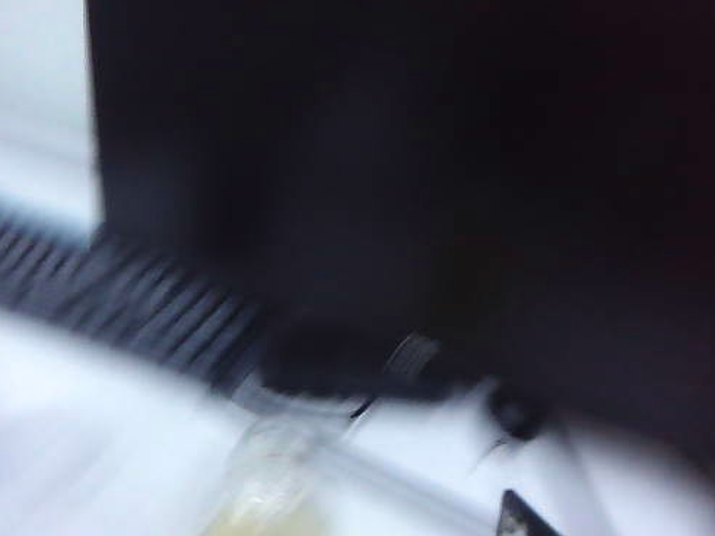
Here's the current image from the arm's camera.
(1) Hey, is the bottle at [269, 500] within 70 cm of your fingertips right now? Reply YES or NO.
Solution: YES
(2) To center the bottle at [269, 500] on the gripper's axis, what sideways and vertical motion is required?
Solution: 1.5 cm to the left, 29.4 cm down
